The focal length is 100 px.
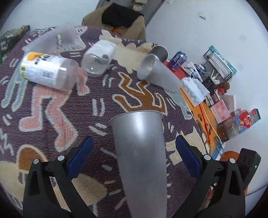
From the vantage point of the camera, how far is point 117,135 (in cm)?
12.9

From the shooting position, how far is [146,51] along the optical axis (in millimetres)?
436

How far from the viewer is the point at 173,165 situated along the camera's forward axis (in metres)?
0.20

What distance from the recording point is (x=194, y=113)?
1.304 feet

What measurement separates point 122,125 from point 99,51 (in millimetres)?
171

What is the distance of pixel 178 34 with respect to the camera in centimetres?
92.5

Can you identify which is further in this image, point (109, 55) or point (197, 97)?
point (197, 97)

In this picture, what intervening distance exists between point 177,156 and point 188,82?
0.34 m

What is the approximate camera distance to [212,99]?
0.61 metres

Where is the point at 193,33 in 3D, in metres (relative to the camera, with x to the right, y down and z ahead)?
(0.644, -0.795, 0.747)

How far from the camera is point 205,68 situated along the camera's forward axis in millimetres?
730

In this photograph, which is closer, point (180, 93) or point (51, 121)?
point (51, 121)

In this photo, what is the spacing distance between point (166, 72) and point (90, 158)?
296 millimetres

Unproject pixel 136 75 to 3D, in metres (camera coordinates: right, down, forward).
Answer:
(0.009, -0.101, 0.315)

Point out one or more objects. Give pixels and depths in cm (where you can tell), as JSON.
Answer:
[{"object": "frosted container", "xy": [55, 38]}, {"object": "tall grey metal cup", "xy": [142, 154], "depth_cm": 11.2}, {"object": "clear jar", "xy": [99, 58]}, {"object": "labelled clear bottle", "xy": [47, 72]}]

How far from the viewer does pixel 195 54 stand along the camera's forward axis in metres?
0.80

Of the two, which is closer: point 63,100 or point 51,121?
point 51,121

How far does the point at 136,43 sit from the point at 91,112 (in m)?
0.38
